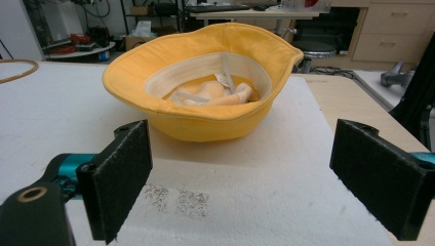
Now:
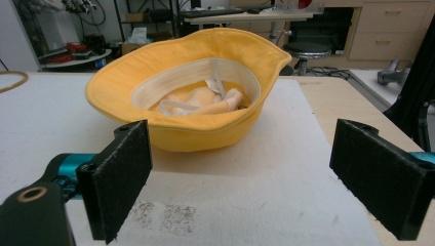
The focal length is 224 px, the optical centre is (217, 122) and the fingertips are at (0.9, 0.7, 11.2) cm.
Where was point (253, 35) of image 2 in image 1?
[265, 31]
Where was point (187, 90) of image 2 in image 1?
[196, 83]
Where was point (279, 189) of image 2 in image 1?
[289, 179]
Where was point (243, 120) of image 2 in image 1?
[257, 112]
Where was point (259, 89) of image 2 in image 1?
[270, 84]
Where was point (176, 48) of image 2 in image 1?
[188, 42]
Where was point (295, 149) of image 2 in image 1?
[304, 143]
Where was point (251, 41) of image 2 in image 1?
[263, 37]
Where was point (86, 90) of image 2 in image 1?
[103, 79]
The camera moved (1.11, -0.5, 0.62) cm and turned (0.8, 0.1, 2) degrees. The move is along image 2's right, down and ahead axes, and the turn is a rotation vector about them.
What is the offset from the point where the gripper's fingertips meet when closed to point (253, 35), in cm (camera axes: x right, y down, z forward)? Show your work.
In image 1: (265, 31)
Lens distortion: small
Without the rotation = (265, 31) rotated by (-0.8, -0.1, -2) degrees = (261, 33)
Disparity in x = 261 − 253 = 8 px, too small to triangulate
Estimated depth ≈ 29.3 cm
Right of the camera ≈ 4.8 cm
Down from the camera ≈ -11.5 cm
Offset = (right, down, depth) − fingertips = (4.8, -11.5, 29.3) − (0.9, 0.7, 11.2) = (3.9, -12.2, 18.1) cm
Between the fingers? no
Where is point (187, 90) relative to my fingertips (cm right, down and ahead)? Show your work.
In image 1: (196, 83)
Lens distortion: small
Without the rotation = (196, 83) rotated by (-0.8, -0.1, -2) degrees = (194, 87)
Disparity in x = 194 − 187 = 7 px, too small to triangulate
Estimated depth ≈ 32.3 cm
Right of the camera = (x − centre x) × depth / focal length = (187 − 217) × 32.3 / 224 = -4.3 cm
Down from the camera = (y − centre y) × depth / focal length = (90 − 122) × 32.3 / 224 = -4.6 cm
Offset = (right, down, depth) − fingertips = (-4.3, -4.6, 32.3) − (0.9, 0.7, 11.2) = (-5.2, -5.3, 21.1) cm
Between the fingers? no
